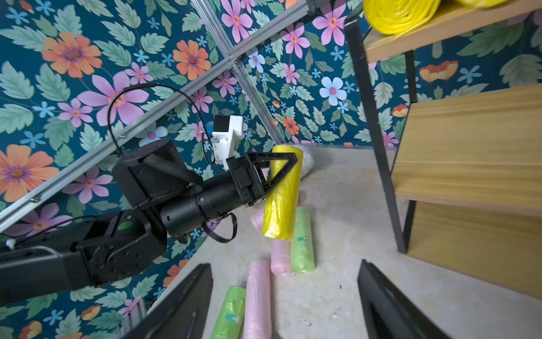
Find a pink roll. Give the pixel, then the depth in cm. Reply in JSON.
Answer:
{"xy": [258, 299], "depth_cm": 37.3}

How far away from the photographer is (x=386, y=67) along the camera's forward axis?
0.449 m

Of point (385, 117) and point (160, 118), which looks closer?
point (385, 117)

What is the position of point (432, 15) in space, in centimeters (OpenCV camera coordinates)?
(9.9, -9.1, 12.3)

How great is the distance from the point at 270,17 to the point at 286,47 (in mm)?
81

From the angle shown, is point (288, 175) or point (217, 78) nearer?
point (288, 175)

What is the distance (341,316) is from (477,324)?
7.09 inches

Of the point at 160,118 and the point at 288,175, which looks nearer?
the point at 288,175

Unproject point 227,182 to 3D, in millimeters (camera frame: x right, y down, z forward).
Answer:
(-69, 21, 251)

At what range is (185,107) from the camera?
643 mm

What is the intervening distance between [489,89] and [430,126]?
0.656 feet

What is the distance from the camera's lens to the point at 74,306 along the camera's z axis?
0.505 metres

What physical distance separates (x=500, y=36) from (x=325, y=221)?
446 mm

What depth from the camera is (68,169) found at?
46.7cm

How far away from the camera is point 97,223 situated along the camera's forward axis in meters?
0.225

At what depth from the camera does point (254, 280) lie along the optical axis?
39.8 cm

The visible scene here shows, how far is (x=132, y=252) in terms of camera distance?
0.213 metres

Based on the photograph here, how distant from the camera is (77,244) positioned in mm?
199
